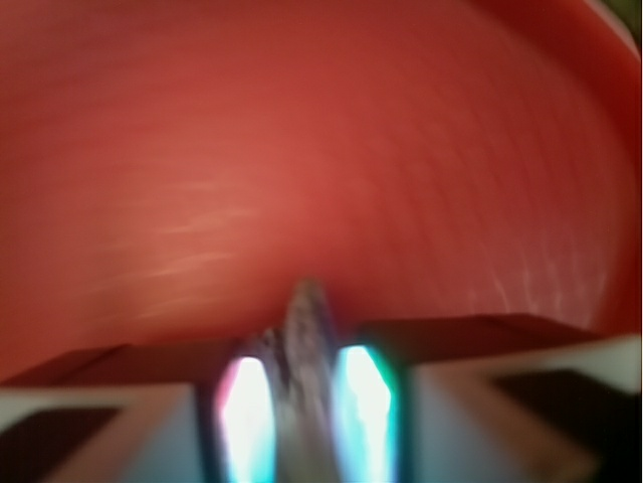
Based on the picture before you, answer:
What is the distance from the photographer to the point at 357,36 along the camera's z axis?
0.092 meters

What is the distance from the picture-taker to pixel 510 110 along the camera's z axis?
3.78 inches

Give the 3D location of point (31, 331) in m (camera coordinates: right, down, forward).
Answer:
(-0.072, 0.022, 0.081)

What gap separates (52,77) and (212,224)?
0.198 ft

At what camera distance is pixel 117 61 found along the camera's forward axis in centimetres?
8.6

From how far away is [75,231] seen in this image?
0.083m

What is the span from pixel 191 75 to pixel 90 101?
28 millimetres

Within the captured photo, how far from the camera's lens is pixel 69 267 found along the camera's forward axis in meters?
0.082

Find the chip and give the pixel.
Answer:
(303, 352)

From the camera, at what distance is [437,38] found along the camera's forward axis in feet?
0.311

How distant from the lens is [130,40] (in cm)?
8.7

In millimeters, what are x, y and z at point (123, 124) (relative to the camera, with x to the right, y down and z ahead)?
(-49, -33, 86)

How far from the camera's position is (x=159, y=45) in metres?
0.087

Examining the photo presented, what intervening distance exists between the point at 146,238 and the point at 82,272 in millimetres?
18

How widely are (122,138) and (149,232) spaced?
2.6 cm
